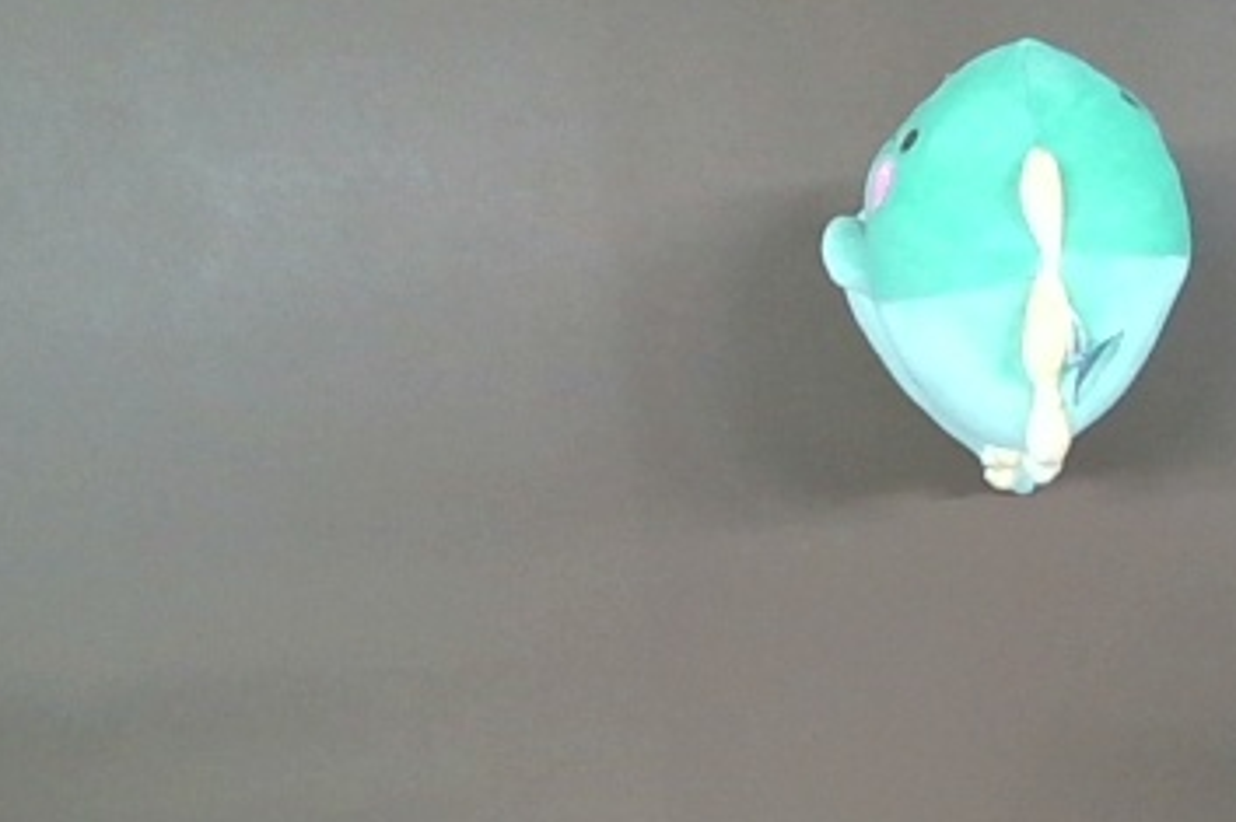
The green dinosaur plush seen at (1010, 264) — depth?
roughly 40.1 cm
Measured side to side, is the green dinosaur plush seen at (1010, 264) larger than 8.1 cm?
yes
